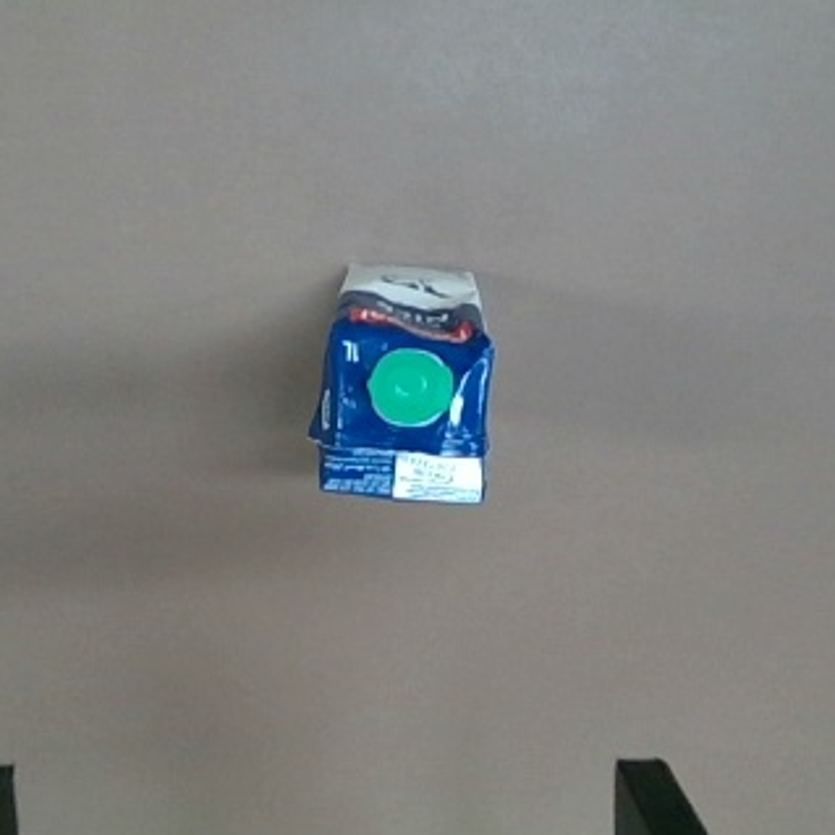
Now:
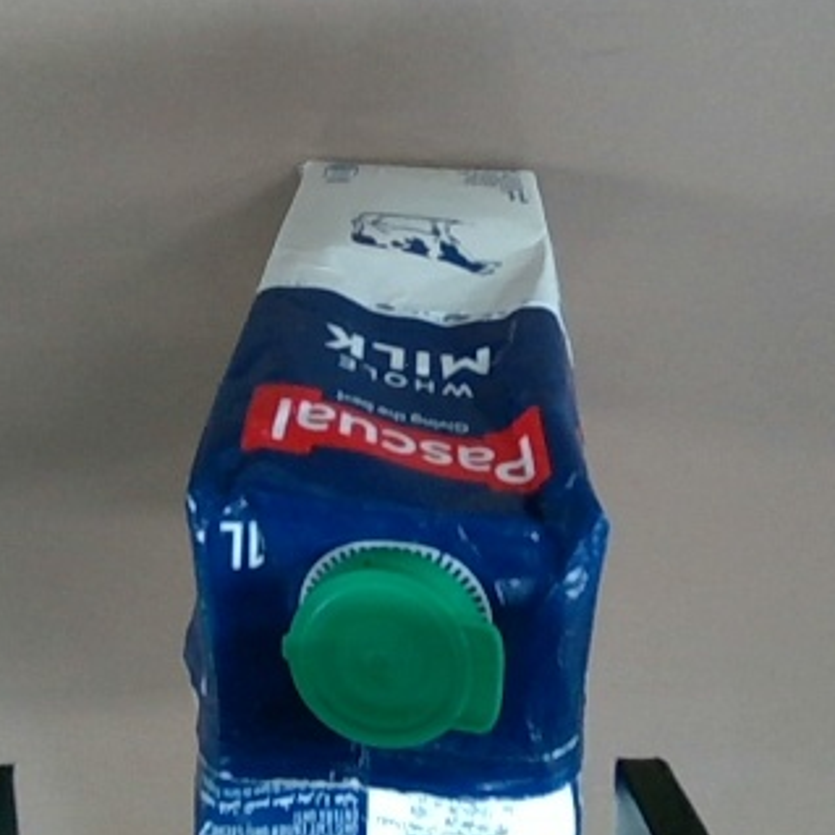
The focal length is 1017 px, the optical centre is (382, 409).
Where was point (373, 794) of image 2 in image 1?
[398, 458]
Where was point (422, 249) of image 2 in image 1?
[416, 287]
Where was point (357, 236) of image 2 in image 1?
[384, 280]
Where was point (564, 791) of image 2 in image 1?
[477, 461]
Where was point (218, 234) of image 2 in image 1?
[298, 302]
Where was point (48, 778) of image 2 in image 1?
[143, 676]
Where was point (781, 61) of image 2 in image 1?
[600, 221]
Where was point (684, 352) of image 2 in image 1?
[557, 381]
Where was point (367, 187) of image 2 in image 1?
[386, 268]
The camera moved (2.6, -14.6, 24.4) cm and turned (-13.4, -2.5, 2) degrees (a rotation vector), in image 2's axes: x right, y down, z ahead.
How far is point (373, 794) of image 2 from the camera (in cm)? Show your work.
In image 1: (398, 458)
Lens distortion: small
Without the rotation = (398, 458) rotated by (13.4, 2.5, -2) degrees = (441, 216)
Parallax in y = 216 - 794 = -578 px
Pixels from centre = 216 - 409 = -193 px
Depth = (focal length · move down - pixels from centre · move ahead) / parallax = (1017 · (-14.6) - (-193) · 24.4) / (-578) = (-14848.2 - (-4709.2)) / (-578) = -10139 / (-578) = 17.5 cm
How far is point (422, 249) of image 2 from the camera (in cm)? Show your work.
In image 1: (416, 287)
Lens distortion: small
Without the rotation = (416, 287) rotated by (13.4, 2.5, -2) degrees = (455, 31)
Parallax in y = 31 - 249 = -218 px
Pixels from centre = 31 - 409 = -378 px
Depth = (focal length · move down - pixels from centre · move ahead) / parallax = (1017 · (-14.6) - (-378) · 24.4) / (-218) = (-14848.2 - (-9223.2)) / (-218) = -5625 / (-218) = 25.8 cm
